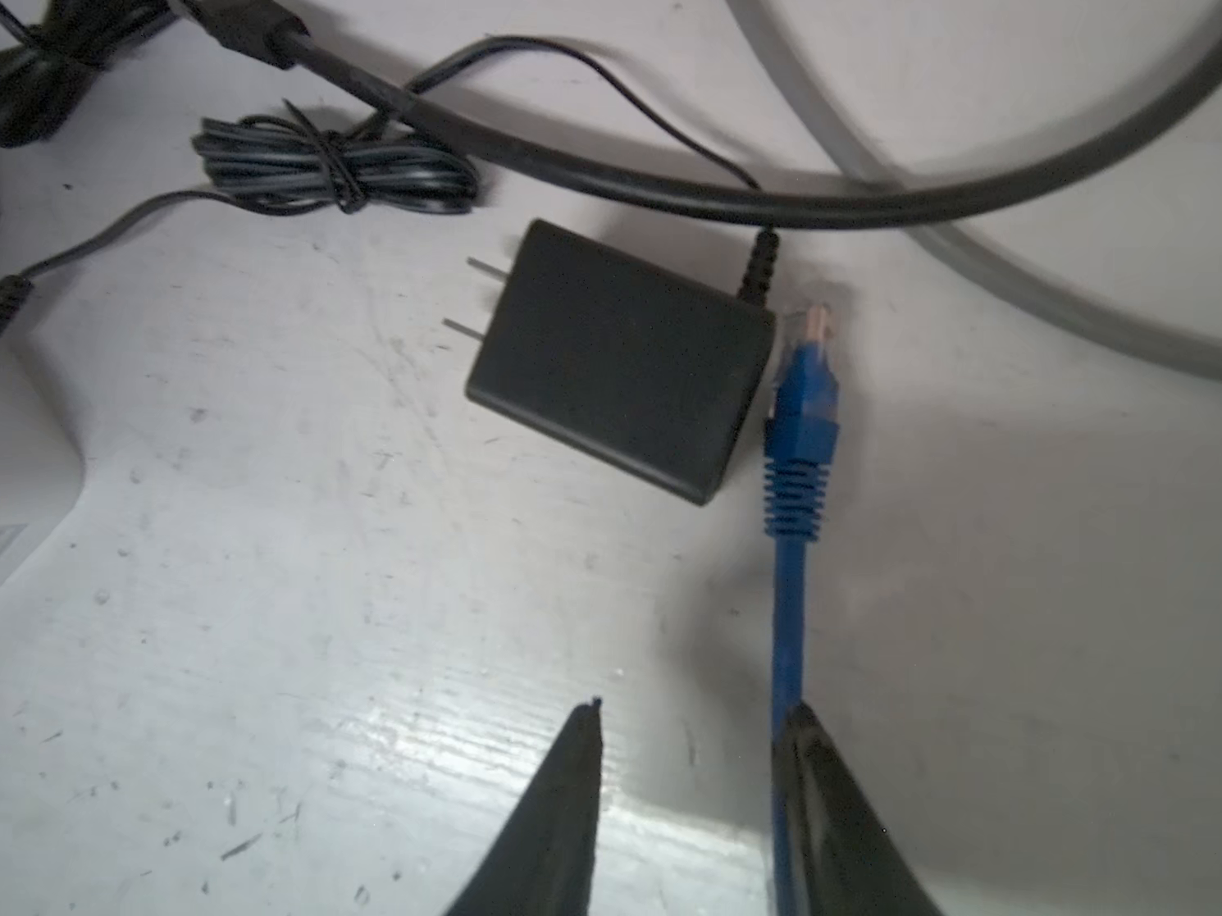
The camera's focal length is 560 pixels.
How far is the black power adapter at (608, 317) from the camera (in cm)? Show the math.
Physical size ≈ 5.0 cm
Edge pixels: (507, 277), (762, 379)
Size in pixels = √((762 - 507)² + (379 - 277)²) = 275 px
Depth = focal length · physical size / size in pixels = 560 · 5.0 / 275 = 10.2 cm
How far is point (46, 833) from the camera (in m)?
0.13
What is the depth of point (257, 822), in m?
0.13
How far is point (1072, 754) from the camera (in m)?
0.11
